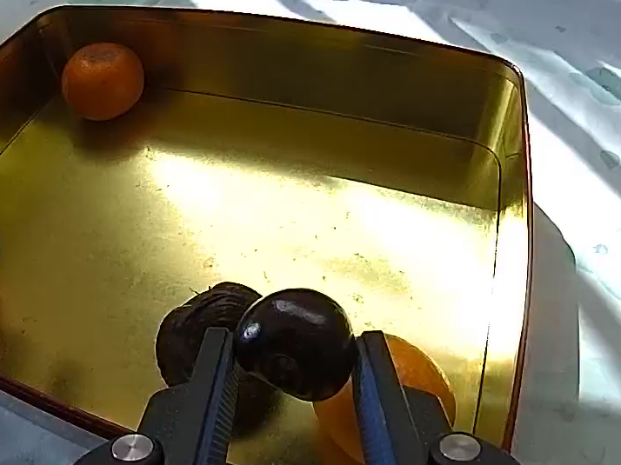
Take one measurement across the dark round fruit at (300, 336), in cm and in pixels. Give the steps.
Physical span ≈ 2.3 cm
Edge pixels: (275, 387), (322, 294)
Apparent span = √((322 - 275)² + (387 - 294)²) = 104 px
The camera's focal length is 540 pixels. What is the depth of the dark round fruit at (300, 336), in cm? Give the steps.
Distance from the camera = focal length · physical span / apparent span = 540 · 2.3 / 104 = 11.9 cm
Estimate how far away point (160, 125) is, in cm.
25.3
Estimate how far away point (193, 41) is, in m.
0.244
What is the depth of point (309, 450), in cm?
15.0
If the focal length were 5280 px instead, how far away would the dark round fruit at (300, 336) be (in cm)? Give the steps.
Distance from the camera = focal length · physical span / apparent span = 5280 · 2.3 / 104 = 116.8 cm
